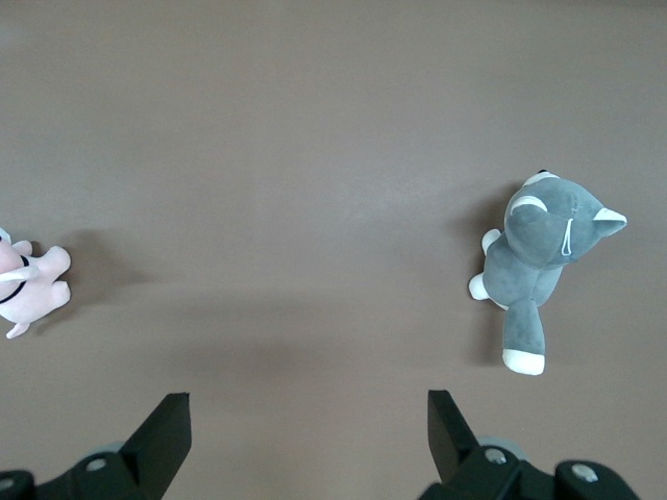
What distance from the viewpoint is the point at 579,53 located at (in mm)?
624

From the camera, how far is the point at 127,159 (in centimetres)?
62.6

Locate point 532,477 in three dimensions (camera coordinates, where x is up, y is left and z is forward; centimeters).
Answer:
(-5.8, -5.0, 10.2)

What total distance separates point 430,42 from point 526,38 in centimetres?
15.0

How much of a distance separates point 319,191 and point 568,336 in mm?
460

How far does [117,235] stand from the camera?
630 millimetres

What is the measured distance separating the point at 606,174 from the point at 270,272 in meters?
0.55

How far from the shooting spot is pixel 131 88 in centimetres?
62.2

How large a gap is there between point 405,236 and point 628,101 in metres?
0.41

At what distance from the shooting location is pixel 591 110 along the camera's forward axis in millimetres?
627

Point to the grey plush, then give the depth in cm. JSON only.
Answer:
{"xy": [542, 261], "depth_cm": 51.5}

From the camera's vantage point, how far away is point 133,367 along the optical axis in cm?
63.7

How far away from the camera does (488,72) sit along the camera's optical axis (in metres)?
0.62

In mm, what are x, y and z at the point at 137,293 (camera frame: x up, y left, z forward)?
(-66, 314, 633)

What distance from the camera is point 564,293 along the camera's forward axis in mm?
637
